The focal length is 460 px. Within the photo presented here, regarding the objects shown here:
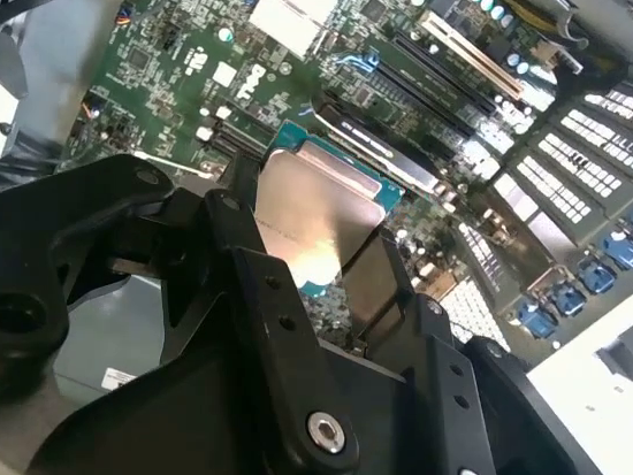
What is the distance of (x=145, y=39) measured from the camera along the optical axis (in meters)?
0.29

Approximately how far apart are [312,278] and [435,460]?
0.09 meters

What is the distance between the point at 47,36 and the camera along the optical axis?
0.30 meters

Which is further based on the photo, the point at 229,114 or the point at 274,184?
the point at 229,114

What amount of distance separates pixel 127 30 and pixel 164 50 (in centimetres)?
2.6

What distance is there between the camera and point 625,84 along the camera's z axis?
0.945 feet

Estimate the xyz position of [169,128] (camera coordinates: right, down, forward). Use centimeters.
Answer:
(-10.7, -8.0, 32.5)

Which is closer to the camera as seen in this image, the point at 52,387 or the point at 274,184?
the point at 52,387

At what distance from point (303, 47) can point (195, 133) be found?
99 mm

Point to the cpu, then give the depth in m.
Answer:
[315,221], 0.146 m

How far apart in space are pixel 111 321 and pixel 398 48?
286 mm

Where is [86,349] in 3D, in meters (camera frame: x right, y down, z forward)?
(-0.160, 0.078, 0.310)

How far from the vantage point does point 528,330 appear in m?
0.29

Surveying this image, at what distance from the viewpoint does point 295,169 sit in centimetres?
13.6

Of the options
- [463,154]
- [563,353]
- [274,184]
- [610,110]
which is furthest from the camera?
[463,154]

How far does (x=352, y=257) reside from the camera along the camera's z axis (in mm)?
156

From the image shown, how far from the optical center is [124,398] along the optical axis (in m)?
0.06

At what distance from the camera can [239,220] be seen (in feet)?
0.34
